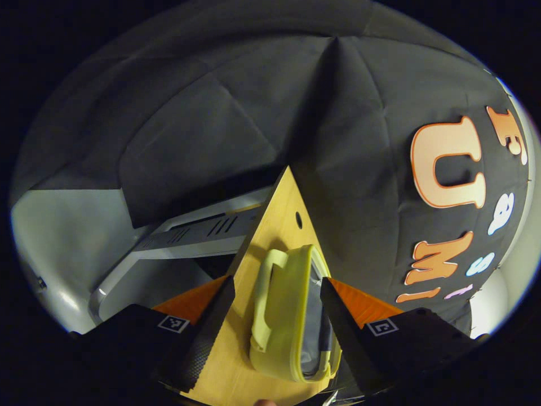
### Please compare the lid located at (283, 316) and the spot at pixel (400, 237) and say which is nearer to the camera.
Of the spot at pixel (400, 237) and the lid located at (283, 316), the one nearer the lens is the lid located at (283, 316).

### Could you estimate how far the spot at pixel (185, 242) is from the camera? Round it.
The distance from the camera to the spot at pixel (185, 242) is 44 centimeters.

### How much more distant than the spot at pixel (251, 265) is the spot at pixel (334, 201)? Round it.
The difference in camera distance, the spot at pixel (334, 201) minus the spot at pixel (251, 265), is 38 centimeters.

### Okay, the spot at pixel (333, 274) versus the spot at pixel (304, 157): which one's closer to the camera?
Measured from the camera, the closer of the spot at pixel (333, 274) and the spot at pixel (304, 157) is the spot at pixel (304, 157).

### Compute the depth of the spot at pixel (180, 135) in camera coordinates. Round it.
The camera sees the spot at pixel (180, 135) at a depth of 45 centimeters.

